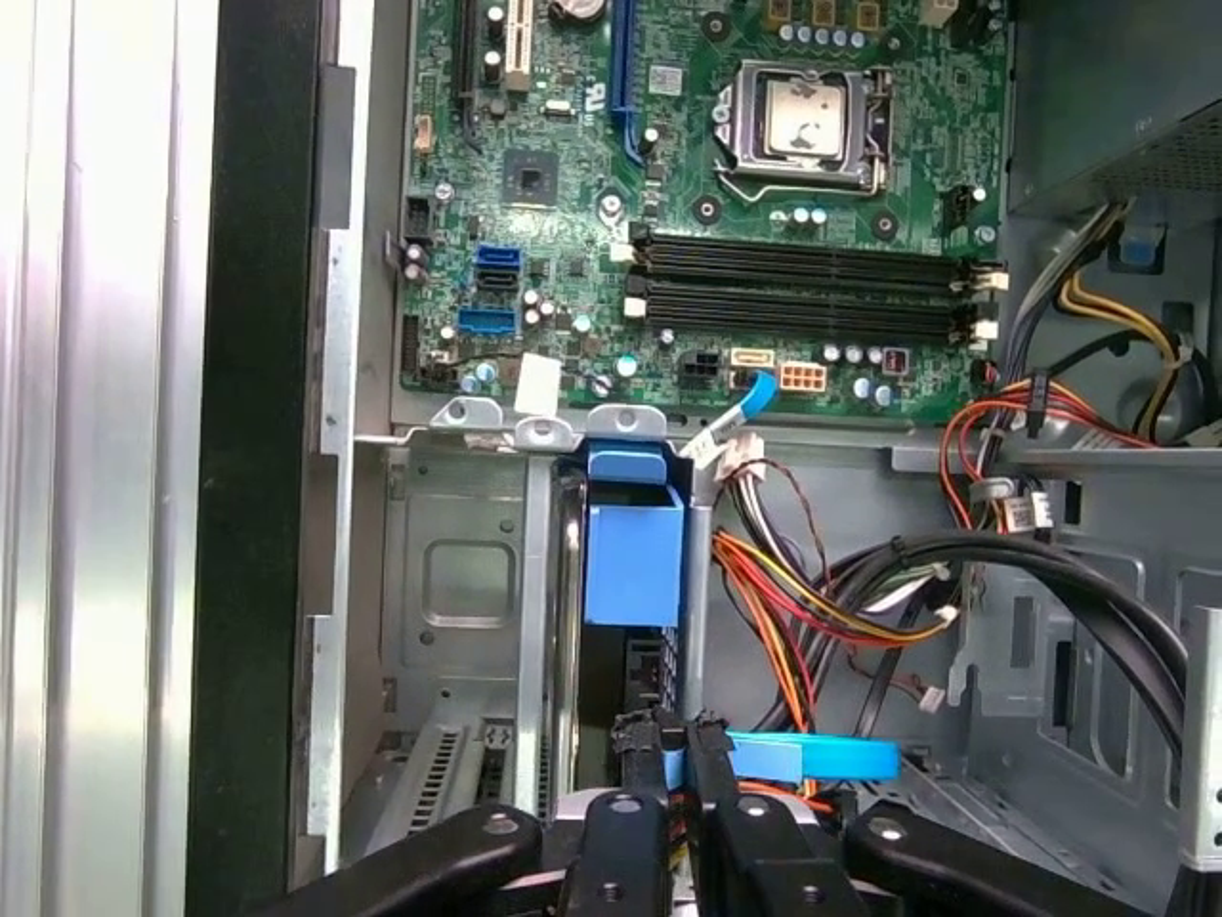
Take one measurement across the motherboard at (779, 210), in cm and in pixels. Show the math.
Physical size ~ 24.5 cm
Edge pixels: (404, 207), (999, 212)
Apparent size = sqrt((999 - 404)**2 + (212 - 207)**2) = 595 px
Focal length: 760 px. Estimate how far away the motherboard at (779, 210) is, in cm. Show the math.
Depth = focal length * physical size / apparent size = 760 * 24.5 / 595 = 31.3 cm
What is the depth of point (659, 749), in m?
0.15
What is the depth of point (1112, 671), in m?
0.26
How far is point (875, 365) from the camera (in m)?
0.31
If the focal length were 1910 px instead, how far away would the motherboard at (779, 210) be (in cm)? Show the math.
Depth = focal length * physical size / apparent size = 1910 * 24.5 / 595 = 78.6 cm
